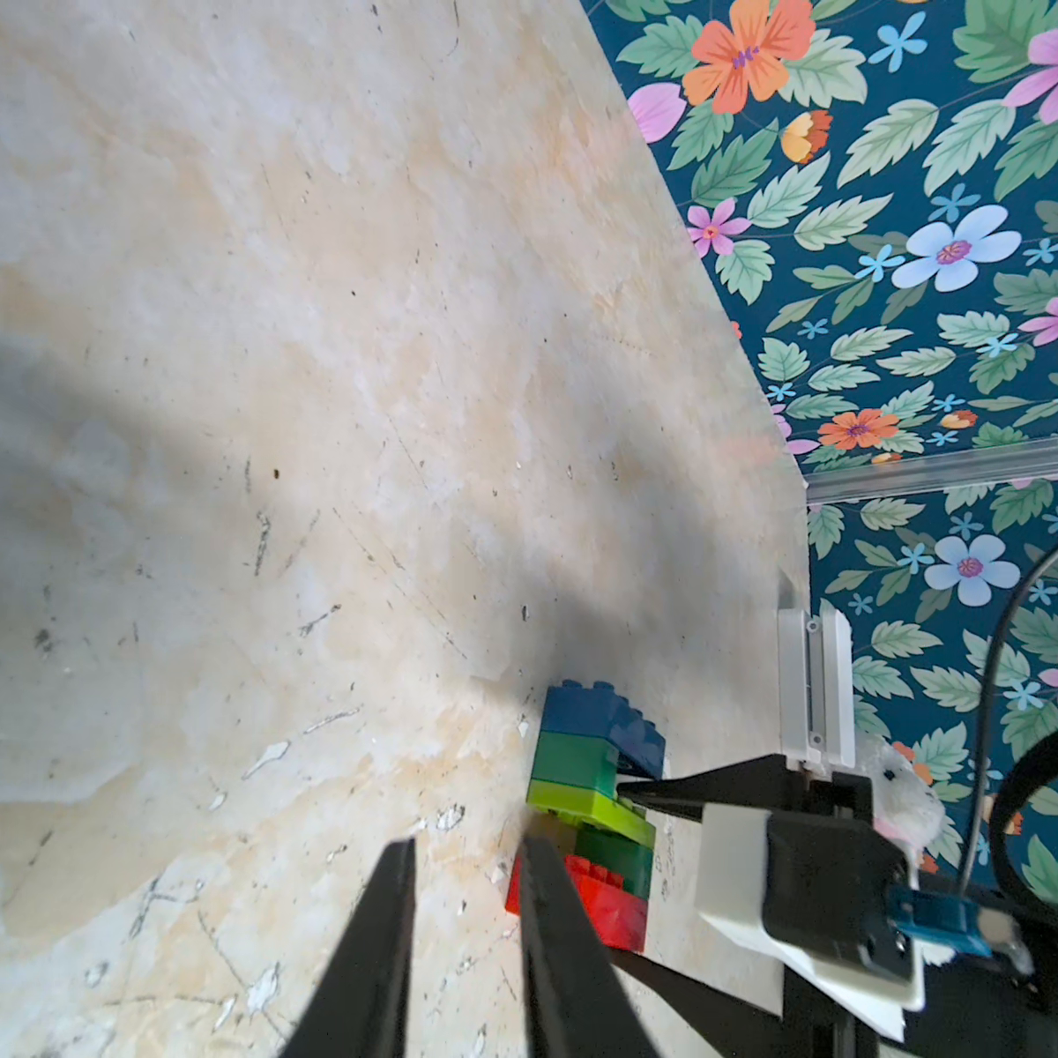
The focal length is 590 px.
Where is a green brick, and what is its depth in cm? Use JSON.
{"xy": [573, 762], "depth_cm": 24.7}
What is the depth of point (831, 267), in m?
0.56
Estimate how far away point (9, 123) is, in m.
0.13
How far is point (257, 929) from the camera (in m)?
0.15
